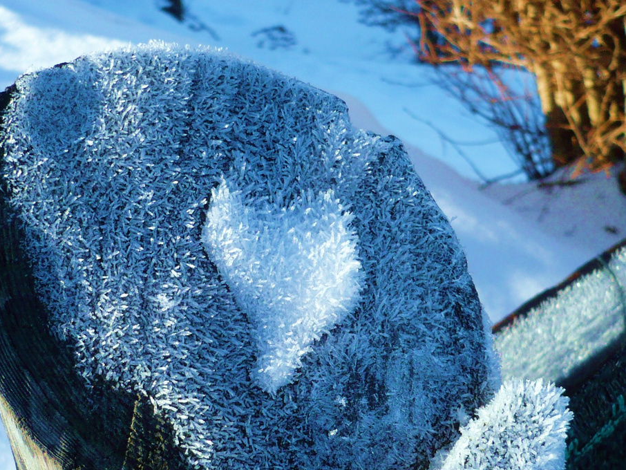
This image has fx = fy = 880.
required jaw opening for the heart-shaped frost patch at (284, 273) (centimetres):
4.2
